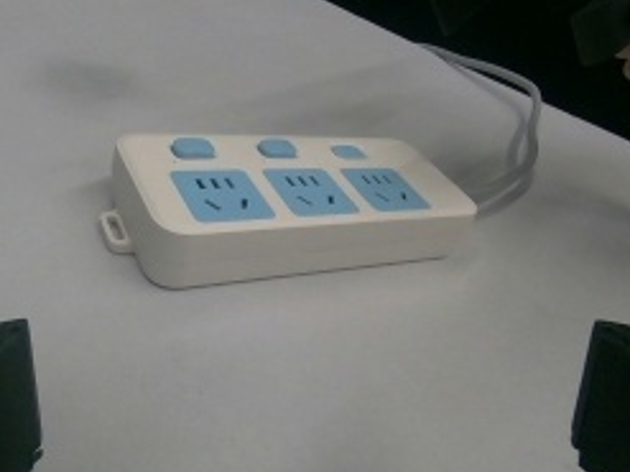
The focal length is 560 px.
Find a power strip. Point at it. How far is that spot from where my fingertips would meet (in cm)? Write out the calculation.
Where the fingertips would meet: pixel (302, 338), depth ≈ 11.4 cm
Power strip: pixel (241, 205), depth ≈ 21.9 cm
Forward = object depth − fingertip depth = 21.9 − 11.4 = 10.5 cm
Right of the fingertips ≈ -1.5 cm
Down from the fingertips ≈ -4.5 cm
Straight-line distance = √(forward² + right² + down²) = √(10.5² + (-1.5)² + (-4.5)²) = 11.5 cm
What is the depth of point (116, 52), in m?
0.37
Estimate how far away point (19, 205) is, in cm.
23.2
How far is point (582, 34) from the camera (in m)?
0.21
